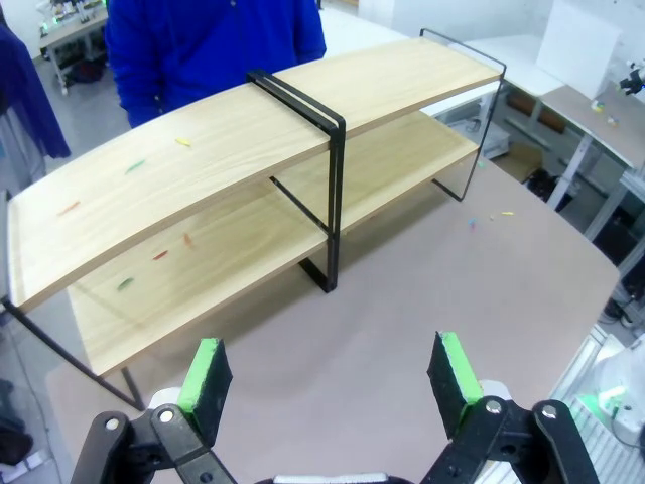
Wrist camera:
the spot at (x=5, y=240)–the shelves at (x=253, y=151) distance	32.4 cm
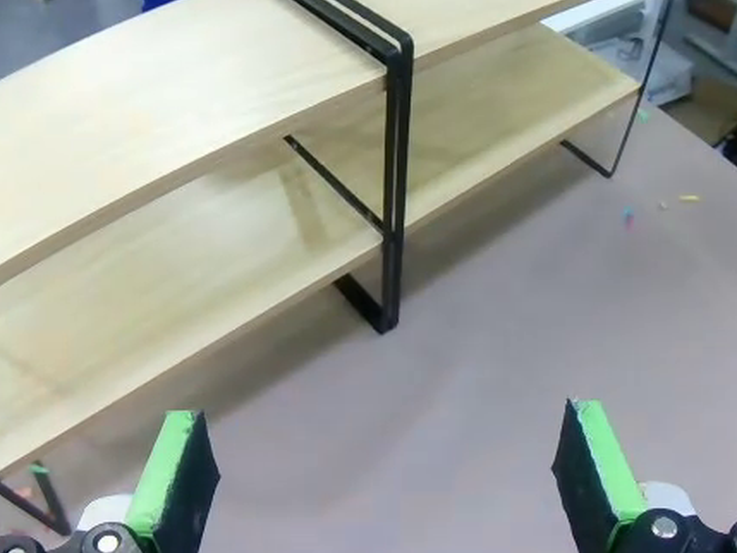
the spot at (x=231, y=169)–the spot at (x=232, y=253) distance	11.2 cm
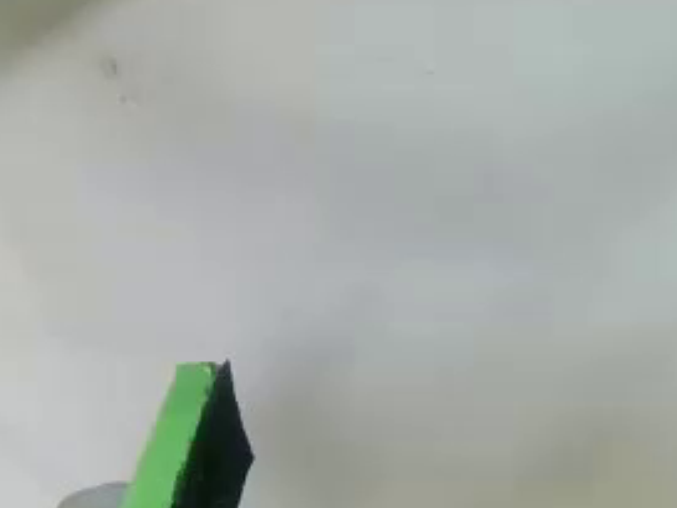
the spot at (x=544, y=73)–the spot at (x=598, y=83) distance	1.5 cm
